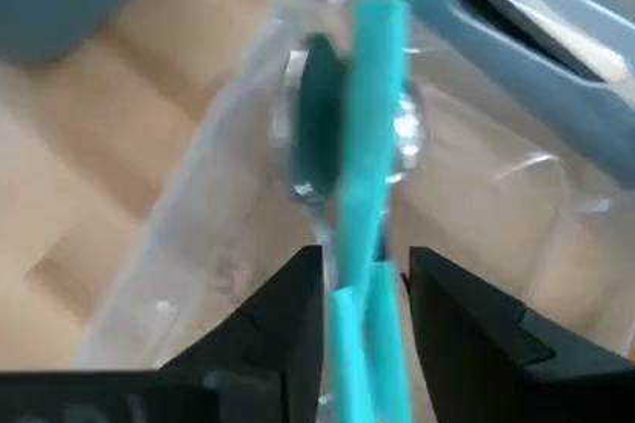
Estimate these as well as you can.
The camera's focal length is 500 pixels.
<question>how far is the teal-handled spoon located at column 365, row 179 in front of gripper along the direction its pointing
A rough figure will do.</question>
<answer>Around 0.06 meters.</answer>
